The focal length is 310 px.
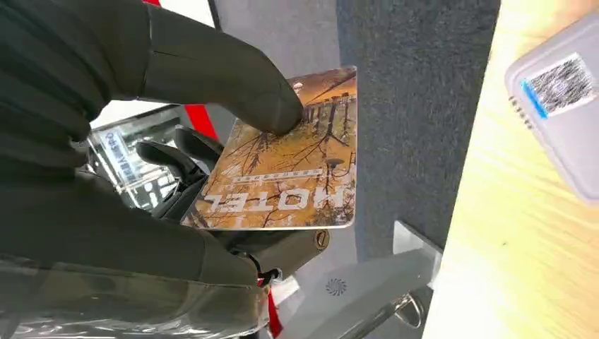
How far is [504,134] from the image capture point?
0.21 meters

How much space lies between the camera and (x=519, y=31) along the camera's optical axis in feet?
0.57

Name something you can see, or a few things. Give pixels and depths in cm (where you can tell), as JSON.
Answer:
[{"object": "tabletop", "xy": [508, 234], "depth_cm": 23.3}, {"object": "sensor", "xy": [561, 106]}]

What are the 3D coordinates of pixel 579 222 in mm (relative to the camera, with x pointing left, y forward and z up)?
(-173, 187, -31)

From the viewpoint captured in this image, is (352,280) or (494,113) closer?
(494,113)

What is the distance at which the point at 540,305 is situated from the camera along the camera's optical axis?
0.766ft

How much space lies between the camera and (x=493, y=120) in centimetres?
20.9

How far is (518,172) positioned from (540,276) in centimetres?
8.3

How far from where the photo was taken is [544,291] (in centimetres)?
22.6

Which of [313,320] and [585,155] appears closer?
[585,155]

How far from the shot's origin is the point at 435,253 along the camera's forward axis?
4.657 feet

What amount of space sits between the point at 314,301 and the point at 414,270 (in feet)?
1.64

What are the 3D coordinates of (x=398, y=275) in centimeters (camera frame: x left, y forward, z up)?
(-45.2, 138.7, -47.2)

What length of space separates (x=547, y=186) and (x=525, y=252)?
60 mm

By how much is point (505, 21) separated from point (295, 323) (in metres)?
1.28

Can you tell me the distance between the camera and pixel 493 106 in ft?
0.67

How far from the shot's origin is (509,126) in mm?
201

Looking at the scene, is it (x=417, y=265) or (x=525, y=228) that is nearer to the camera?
(x=525, y=228)
